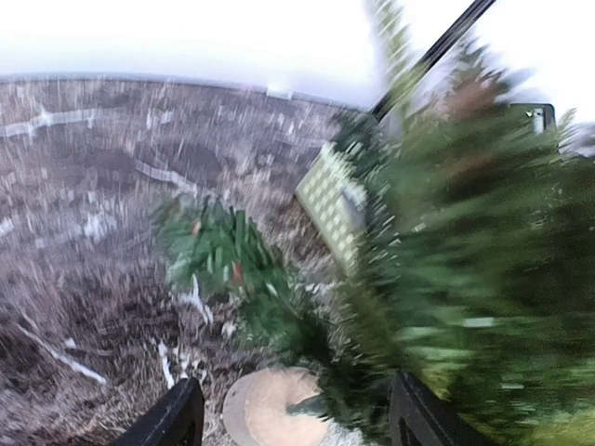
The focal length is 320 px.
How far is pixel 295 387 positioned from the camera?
23.2 cm

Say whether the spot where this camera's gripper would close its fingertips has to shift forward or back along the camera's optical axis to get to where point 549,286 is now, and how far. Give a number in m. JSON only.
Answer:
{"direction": "back", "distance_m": 0.024}

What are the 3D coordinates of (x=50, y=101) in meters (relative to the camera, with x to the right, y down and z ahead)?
(-0.295, -0.151, 0.297)

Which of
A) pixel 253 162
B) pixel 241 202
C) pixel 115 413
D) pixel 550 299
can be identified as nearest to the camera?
pixel 550 299

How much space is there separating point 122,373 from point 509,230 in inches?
10.41

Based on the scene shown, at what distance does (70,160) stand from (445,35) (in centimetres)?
85.3

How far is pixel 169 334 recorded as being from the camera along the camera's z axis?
25.1 cm

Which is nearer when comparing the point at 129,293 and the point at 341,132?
the point at 129,293

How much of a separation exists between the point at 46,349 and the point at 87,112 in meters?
0.28

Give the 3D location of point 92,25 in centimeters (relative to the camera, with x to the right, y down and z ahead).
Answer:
(-26.4, -26.7, 31.3)

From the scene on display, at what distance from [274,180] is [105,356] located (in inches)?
12.04

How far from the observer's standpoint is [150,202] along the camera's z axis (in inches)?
12.25

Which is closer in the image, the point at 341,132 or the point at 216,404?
the point at 216,404

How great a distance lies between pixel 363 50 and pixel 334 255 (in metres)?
0.48

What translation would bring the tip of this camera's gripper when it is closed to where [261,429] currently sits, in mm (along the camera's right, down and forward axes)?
(-23, 95, 106)

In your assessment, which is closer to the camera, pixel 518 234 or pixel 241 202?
pixel 518 234

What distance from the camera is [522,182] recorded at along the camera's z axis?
77mm

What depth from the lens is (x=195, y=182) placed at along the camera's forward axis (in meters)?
0.36

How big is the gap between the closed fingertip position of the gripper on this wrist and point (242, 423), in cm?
14.7

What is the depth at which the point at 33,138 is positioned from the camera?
0.864 ft

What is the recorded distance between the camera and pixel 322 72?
24.75 inches

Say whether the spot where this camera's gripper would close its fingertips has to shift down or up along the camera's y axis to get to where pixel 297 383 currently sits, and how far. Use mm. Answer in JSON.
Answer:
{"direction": "down", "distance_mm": 74}

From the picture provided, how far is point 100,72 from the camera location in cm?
38.3

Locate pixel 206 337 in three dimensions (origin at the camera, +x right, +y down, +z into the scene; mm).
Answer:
(-74, 102, 268)

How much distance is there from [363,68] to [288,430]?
71.9cm

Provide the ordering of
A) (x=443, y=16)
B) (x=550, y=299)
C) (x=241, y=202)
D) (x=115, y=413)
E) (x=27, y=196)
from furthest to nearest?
(x=443, y=16) → (x=241, y=202) → (x=27, y=196) → (x=115, y=413) → (x=550, y=299)

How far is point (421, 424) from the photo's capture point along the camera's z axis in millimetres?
63
